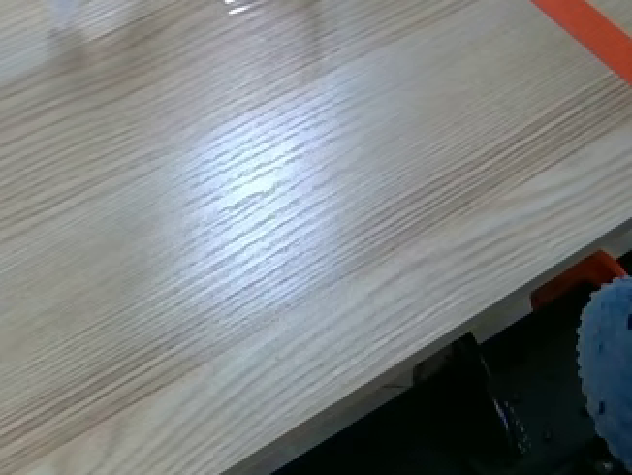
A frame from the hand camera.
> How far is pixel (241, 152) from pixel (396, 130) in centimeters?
6.5
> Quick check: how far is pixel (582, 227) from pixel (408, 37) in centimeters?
11.5
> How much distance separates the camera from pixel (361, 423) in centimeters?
49.1
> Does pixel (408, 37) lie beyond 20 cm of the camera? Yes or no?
yes
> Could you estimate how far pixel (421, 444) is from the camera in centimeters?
48.4
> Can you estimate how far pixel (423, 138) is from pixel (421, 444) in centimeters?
23.6
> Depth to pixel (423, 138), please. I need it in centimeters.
32.4
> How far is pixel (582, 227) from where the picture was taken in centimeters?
30.5
